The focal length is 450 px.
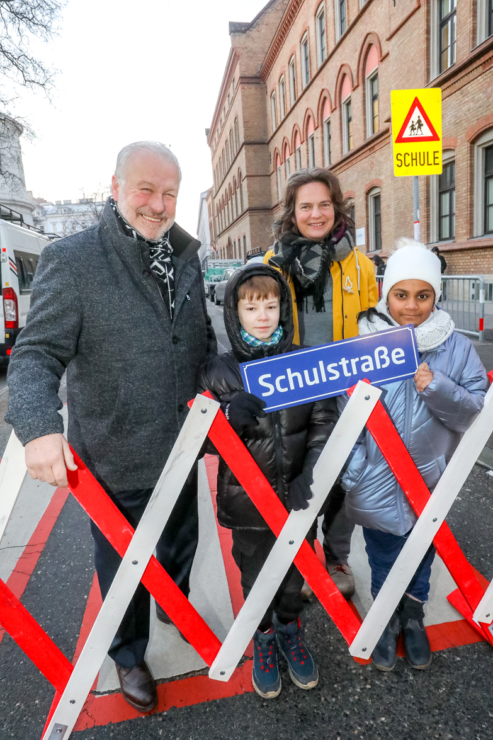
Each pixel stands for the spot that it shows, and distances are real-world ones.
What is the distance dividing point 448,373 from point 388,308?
371 mm

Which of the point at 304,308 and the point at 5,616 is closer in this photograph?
the point at 5,616

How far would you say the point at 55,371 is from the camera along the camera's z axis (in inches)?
61.7

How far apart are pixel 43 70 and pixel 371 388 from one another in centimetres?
1323

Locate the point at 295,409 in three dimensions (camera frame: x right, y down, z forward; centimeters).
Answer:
(19, 14, 170)

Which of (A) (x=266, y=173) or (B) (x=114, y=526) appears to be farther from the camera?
(A) (x=266, y=173)

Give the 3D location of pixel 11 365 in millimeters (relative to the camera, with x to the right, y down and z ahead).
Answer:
(-799, -18, 1532)

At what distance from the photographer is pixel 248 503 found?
177 cm

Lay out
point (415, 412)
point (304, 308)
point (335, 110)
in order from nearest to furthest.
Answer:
1. point (415, 412)
2. point (304, 308)
3. point (335, 110)

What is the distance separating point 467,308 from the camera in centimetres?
818

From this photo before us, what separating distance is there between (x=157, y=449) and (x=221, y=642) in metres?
1.07

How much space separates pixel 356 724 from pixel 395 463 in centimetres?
99

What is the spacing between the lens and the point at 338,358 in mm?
1561

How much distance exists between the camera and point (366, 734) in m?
1.71

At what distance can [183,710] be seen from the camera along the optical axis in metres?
1.86

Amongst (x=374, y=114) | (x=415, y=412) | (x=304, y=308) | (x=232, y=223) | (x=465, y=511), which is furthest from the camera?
(x=232, y=223)

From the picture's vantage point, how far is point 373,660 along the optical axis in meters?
2.01

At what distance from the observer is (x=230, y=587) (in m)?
2.55

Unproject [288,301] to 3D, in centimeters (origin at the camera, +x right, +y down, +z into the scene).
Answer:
(17, -27, 174)

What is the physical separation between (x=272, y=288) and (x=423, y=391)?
0.68 meters

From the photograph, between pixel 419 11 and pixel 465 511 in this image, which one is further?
pixel 419 11

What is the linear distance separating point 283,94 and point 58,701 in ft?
104

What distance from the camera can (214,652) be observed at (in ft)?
5.90
